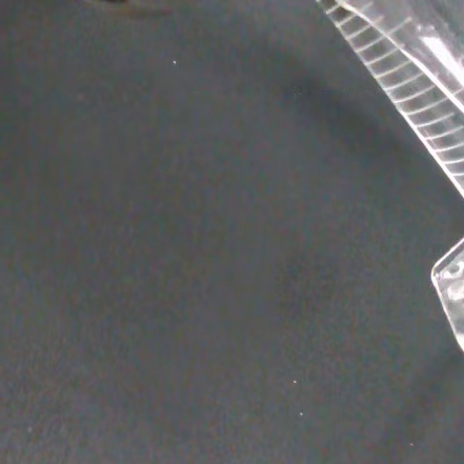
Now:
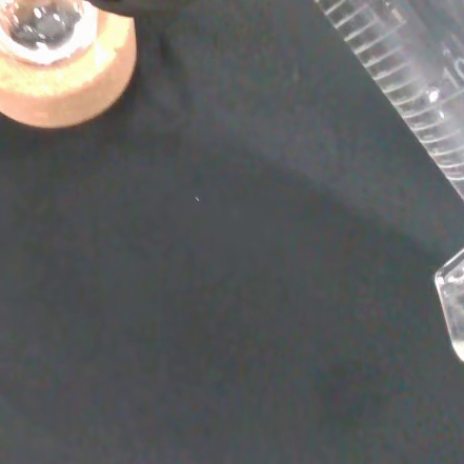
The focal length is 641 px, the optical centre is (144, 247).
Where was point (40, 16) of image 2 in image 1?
out of view
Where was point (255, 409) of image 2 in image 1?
[209, 293]
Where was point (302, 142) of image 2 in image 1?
[296, 9]
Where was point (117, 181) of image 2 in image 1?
[85, 26]
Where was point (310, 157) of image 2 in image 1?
[303, 28]
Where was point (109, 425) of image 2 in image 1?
[55, 297]
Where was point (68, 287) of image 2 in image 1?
[20, 143]
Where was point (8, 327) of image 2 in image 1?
out of view
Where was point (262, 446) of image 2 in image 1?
[212, 330]
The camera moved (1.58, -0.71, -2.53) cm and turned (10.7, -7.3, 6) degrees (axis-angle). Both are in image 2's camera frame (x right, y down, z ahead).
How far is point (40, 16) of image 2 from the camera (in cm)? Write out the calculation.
Match in image 1: out of view, so can't triangulate
Depth ≈ 27.5 cm
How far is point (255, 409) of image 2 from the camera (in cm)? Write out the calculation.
Match in image 1: (209, 293)
Lens distortion: small
With the camera's turn undone = (209, 293) rotated by (-10.7, 7.3, -6) degrees = (308, 407)
Parallax in x = 308 - 255 = 53 px
Pixels from centre = 308 - 144 = 164 px
Depth = (focal length × move right - pixels from centre × move ahead) / parallax = (641 × 1.58 - 164 × (-2.53)) / 53 = (1012.78 - (-414.92)) / 53 = 1427.7 / 53 = 26.9 cm
